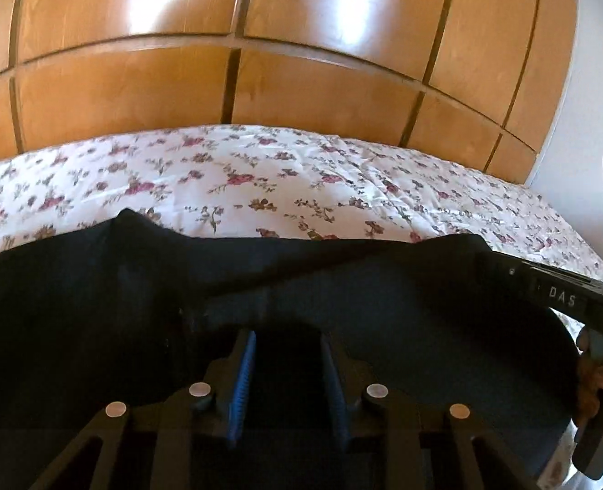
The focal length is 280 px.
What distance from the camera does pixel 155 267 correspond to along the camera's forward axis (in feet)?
0.46

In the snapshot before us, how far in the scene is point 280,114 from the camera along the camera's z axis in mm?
456

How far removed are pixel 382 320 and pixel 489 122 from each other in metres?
0.79

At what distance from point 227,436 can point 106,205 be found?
233 mm

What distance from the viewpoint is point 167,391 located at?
98 millimetres

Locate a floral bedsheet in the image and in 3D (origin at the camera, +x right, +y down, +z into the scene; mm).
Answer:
(247, 172), at (-57, -77, 290)

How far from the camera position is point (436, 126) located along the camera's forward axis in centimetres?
57.9

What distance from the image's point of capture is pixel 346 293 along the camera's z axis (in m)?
0.15

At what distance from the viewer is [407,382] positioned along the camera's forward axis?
127mm

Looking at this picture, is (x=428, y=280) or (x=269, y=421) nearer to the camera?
(x=269, y=421)

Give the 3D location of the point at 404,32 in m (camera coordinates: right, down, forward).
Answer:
(0.204, -0.413, 0.403)

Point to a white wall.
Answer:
(602, 81)

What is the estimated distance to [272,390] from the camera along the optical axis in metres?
0.11

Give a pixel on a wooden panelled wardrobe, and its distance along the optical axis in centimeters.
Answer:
(247, 58), 37.2 centimeters

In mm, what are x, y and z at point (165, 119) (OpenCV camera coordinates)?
(-217, -209, 389)

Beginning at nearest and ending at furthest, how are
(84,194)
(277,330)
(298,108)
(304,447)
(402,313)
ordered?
(304,447) < (277,330) < (402,313) < (84,194) < (298,108)

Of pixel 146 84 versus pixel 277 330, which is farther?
pixel 146 84

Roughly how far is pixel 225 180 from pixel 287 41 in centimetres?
29.4

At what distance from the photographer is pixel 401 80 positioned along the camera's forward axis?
47.7 centimetres

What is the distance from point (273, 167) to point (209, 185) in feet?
0.27
